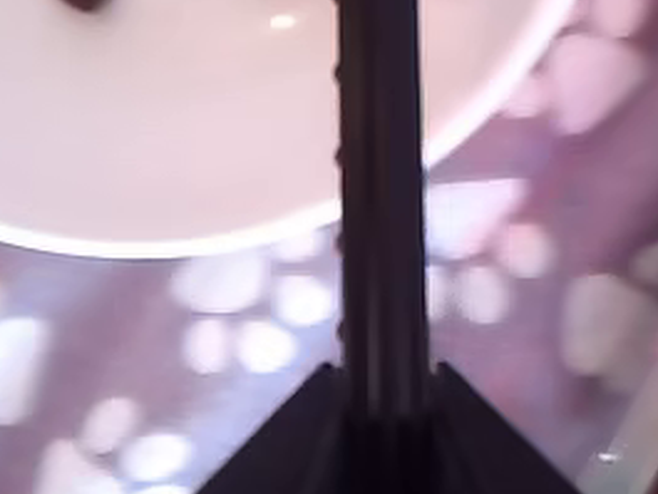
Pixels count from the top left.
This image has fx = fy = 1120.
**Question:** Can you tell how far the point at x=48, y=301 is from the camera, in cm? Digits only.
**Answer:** 21.7

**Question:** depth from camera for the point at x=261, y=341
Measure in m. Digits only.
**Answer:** 0.213

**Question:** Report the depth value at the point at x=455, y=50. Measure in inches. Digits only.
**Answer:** 5.8

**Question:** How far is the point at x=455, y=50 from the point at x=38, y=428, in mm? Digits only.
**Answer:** 118

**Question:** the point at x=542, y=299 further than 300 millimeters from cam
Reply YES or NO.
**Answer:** NO.

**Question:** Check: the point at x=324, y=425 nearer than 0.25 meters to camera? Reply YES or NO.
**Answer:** YES.

